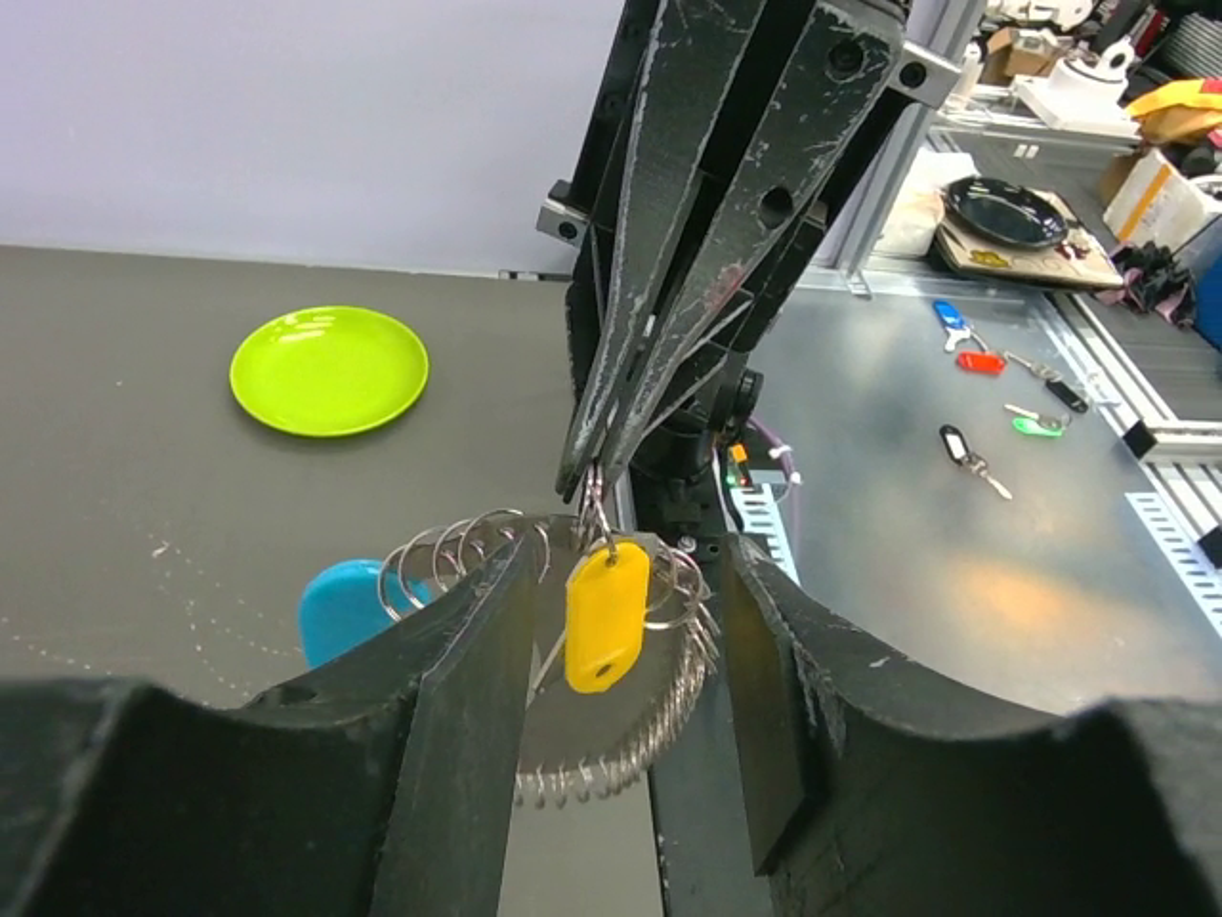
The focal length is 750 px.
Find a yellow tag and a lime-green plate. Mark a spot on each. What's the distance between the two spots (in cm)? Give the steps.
Yellow tag: at (608, 591), depth ~ 17.2 cm
Lime-green plate: at (329, 371), depth ~ 61.1 cm
Offset in the image plane ~ 25.8 cm
Depth offset = 61.1 - 17.2 = 43.9 cm
Total distance = sqrt(offset in the image plane**2 + depth offset**2) = sqrt(25.8**2 + 43.9**2) = 50.9 cm
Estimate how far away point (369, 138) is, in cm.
67.3
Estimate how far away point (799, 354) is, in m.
0.73
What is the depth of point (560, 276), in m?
0.80
